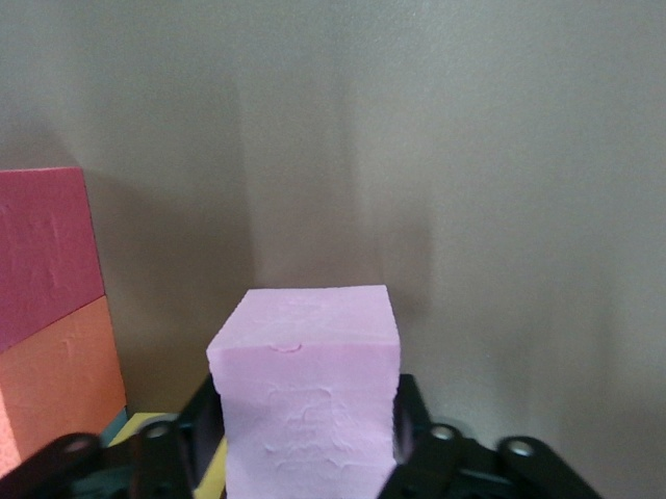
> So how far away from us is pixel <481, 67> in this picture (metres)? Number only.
0.159
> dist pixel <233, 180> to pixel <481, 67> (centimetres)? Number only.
11.1
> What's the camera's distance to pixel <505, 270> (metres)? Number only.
0.177
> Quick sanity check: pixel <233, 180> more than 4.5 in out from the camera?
yes
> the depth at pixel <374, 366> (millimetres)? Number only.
129
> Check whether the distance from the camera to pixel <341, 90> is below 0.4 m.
yes
